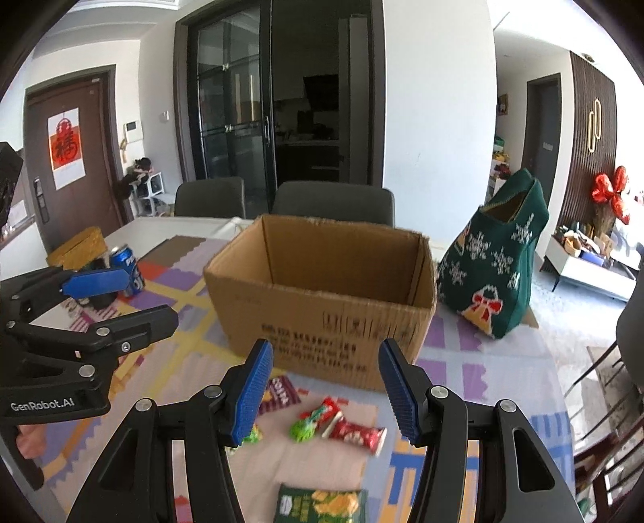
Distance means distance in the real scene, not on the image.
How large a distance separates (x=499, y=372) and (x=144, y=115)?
8.807ft

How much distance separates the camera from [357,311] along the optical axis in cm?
20.1

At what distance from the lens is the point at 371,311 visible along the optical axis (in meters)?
0.197

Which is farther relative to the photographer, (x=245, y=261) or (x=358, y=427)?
(x=245, y=261)

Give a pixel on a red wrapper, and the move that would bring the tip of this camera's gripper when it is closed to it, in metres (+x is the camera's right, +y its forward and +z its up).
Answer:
[354, 437], offset (0.029, 0.087, -0.128)

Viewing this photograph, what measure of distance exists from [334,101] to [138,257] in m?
3.270

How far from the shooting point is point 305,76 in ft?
8.541

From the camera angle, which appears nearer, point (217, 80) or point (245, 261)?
point (245, 261)

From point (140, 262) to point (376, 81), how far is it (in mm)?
1295

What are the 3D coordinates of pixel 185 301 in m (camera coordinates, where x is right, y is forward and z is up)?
(-0.269, 0.422, -0.048)

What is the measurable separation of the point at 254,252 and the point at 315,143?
320.0 cm

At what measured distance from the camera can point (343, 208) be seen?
27.24 inches

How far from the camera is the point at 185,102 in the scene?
1.338 m

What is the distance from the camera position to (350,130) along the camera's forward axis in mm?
1362

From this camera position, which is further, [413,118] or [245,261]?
[413,118]

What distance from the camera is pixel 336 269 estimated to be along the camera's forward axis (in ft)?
1.186

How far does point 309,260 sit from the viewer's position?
1.199ft

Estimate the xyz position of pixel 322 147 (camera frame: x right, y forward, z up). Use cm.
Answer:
(-4.9, 301.9, 175.2)
